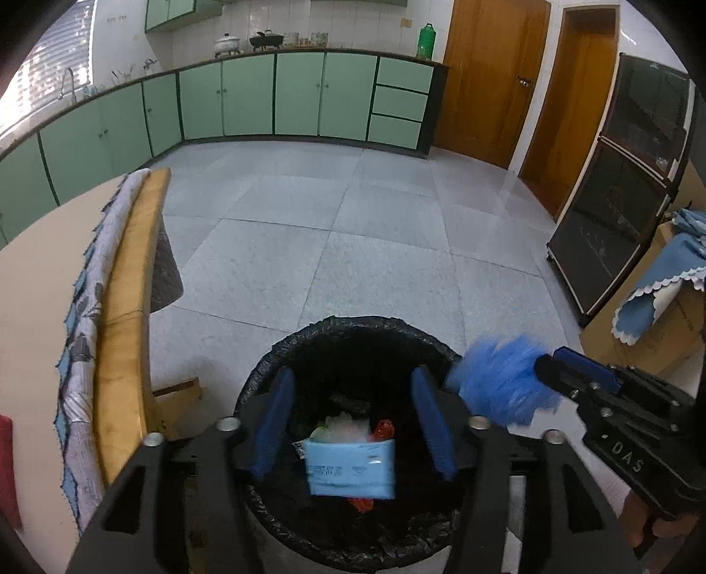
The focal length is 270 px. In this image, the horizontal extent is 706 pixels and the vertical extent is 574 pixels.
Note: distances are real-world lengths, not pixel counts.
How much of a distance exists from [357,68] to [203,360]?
1867 millimetres

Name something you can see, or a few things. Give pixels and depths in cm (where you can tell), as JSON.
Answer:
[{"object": "blue milk carton", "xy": [351, 468]}, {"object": "black bag", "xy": [353, 327], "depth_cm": 37.2}, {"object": "dark cabinet", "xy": [626, 185]}]

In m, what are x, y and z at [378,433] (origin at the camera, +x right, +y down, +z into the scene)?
(0.048, 0.253, 0.468)

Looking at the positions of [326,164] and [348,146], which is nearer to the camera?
[326,164]

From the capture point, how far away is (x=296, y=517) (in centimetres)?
24.8

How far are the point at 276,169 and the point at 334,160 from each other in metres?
0.381

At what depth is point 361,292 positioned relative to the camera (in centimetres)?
82.5

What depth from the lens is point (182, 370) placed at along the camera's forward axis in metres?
0.585

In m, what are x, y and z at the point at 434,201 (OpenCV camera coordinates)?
(0.425, -0.517, 1.300)

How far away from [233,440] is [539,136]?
2712mm

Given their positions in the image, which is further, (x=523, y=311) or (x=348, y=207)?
(x=348, y=207)

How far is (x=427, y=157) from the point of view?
1.811 m

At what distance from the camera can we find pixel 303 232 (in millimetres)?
997

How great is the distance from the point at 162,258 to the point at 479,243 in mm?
1162

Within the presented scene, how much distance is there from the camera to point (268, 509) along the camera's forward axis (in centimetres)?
21.6

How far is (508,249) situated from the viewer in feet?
3.617

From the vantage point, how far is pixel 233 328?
2.267ft

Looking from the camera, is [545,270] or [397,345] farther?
[545,270]
